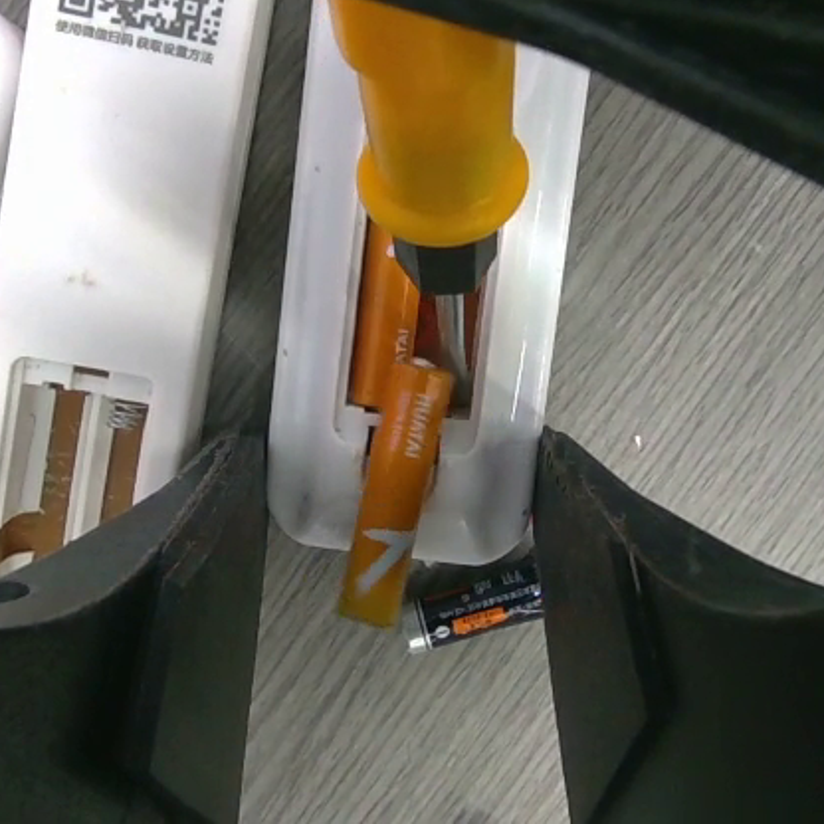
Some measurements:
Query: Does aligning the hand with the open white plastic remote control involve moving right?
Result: No.
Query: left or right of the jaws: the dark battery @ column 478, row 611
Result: The lateral correction needed for the dark battery @ column 478, row 611 is to the right.
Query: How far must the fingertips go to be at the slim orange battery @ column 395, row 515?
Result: Right now, the slim orange battery @ column 395, row 515 is 2cm from the gripper tips.
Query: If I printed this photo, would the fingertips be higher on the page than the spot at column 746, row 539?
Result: Yes.
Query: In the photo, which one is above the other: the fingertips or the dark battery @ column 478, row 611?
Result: In the photo, the fingertips are above the dark battery @ column 478, row 611.
